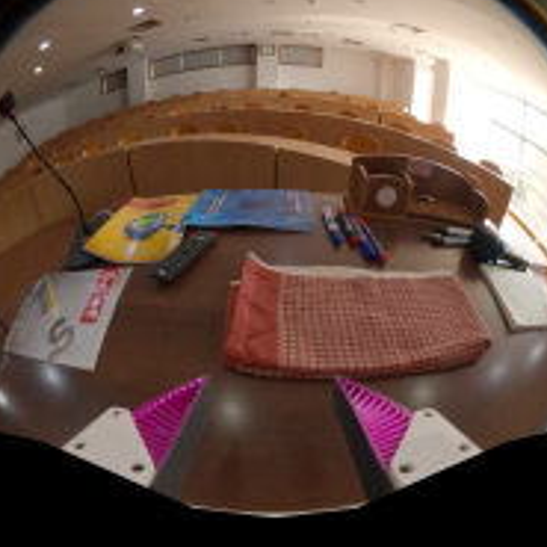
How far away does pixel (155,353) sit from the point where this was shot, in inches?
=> 11.6
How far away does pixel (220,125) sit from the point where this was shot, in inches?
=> 102.4
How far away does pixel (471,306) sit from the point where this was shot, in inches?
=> 12.7
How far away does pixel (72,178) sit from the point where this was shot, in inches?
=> 90.0
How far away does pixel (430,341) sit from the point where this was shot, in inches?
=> 11.4
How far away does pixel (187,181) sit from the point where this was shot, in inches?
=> 89.7
